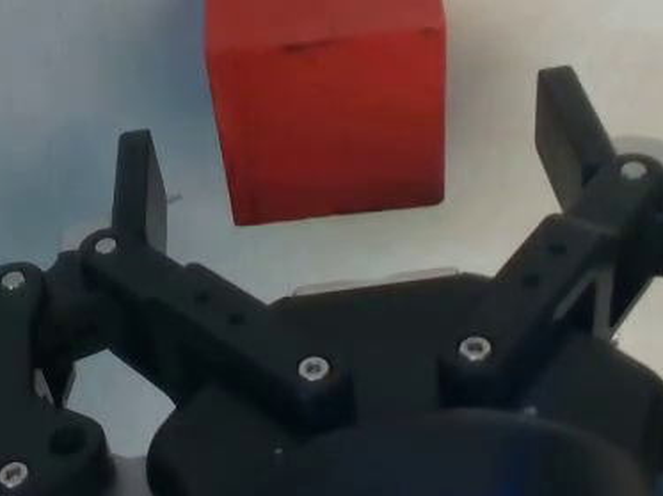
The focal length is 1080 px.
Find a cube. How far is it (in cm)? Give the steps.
Pixel: (324, 31)
Opposite edges: (210, 80), (445, 50)
Span in pixels = √((445 − 210)² + (80 − 50)²) = 237 px
Physical span ≈ 4.8 cm
Depth = focal length × physical span / span in pixels = 1080 × 4.8 / 237 = 21.9 cm
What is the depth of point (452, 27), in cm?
27.3
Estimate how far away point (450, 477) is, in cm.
11.3
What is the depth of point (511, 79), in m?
0.28
